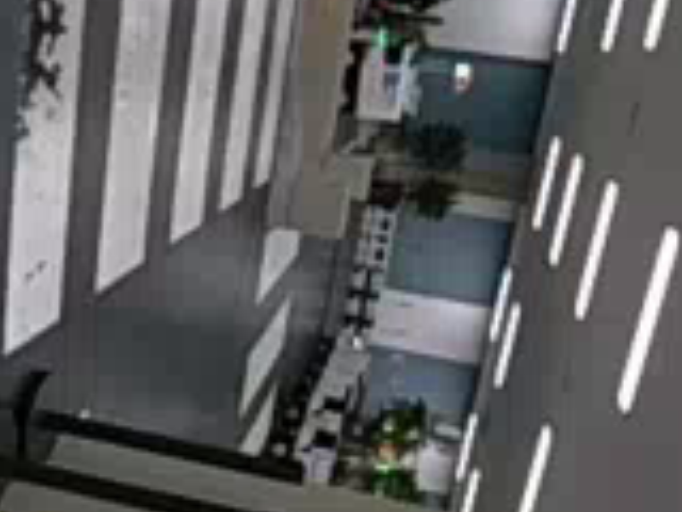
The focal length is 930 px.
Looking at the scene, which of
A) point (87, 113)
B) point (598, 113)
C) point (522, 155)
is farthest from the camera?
point (522, 155)

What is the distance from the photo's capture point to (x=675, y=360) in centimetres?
576.4

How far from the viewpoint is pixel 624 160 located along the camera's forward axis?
27.882 ft

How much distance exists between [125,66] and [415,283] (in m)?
12.496

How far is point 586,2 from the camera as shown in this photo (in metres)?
12.993

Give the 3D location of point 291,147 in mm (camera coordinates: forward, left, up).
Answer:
(6854, 383, 781)

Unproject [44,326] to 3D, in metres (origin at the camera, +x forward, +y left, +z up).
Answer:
(2.842, 0.945, -0.222)

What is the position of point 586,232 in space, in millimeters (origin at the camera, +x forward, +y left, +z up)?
(9471, -2297, 199)

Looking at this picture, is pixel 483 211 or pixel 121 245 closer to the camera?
pixel 121 245

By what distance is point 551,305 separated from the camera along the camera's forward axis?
10324 millimetres

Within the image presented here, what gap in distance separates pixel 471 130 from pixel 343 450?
20.783 ft

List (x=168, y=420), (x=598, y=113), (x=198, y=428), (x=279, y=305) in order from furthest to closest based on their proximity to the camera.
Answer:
1. (x=598, y=113)
2. (x=279, y=305)
3. (x=198, y=428)
4. (x=168, y=420)

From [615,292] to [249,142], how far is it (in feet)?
11.574

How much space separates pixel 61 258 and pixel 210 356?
2.821 meters

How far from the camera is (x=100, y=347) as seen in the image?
344.4 cm

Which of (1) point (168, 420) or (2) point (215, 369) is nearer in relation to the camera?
(1) point (168, 420)

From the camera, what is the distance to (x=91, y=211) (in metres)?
3.084

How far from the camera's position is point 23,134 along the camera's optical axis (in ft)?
8.050

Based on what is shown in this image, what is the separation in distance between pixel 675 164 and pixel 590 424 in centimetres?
206.4

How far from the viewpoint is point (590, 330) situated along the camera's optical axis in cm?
829.2

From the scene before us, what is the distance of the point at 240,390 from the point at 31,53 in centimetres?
487.3

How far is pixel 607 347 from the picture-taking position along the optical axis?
759.0 centimetres

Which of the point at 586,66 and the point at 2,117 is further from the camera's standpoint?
the point at 586,66
